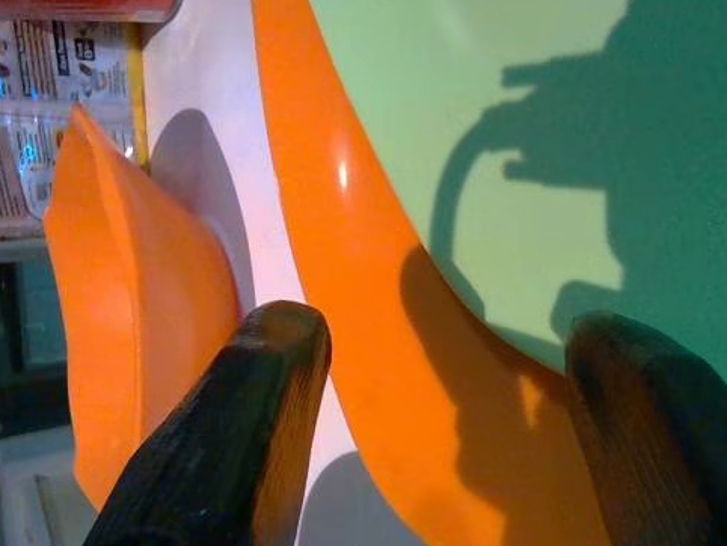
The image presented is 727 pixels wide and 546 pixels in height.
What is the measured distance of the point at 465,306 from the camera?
139 mm

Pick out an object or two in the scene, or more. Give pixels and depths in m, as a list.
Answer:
- orange plate (409, 368): 0.157 m

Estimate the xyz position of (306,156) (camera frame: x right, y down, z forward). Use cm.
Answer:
(-1.7, -3.6, 19.2)

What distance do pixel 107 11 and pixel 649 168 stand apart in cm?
29.1

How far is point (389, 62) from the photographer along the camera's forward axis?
0.498ft

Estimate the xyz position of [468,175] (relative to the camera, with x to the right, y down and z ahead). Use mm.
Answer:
(24, -22, 138)

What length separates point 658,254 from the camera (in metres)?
0.106

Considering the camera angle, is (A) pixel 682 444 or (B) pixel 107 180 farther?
(B) pixel 107 180

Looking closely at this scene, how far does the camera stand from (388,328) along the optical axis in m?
0.163

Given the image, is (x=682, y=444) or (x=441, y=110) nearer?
(x=682, y=444)

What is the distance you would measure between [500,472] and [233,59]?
215 mm

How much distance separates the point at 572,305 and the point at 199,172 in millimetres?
244

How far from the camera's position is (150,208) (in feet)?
0.831

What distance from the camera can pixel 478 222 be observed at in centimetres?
13.6

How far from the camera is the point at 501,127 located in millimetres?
132

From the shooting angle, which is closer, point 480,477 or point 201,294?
point 480,477

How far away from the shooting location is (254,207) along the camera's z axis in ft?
0.877

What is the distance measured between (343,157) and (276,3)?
2.28 inches
